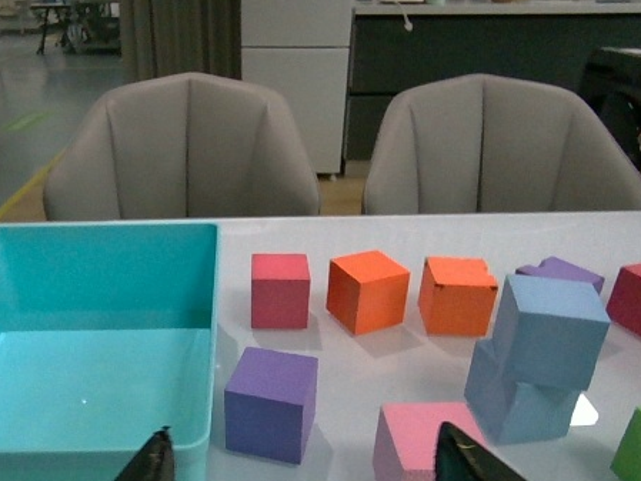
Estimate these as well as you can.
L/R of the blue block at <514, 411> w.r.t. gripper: right
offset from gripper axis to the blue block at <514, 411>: right: 20.2 centimetres; down: 21.4 centimetres
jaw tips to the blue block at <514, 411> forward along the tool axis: 25.3 centimetres
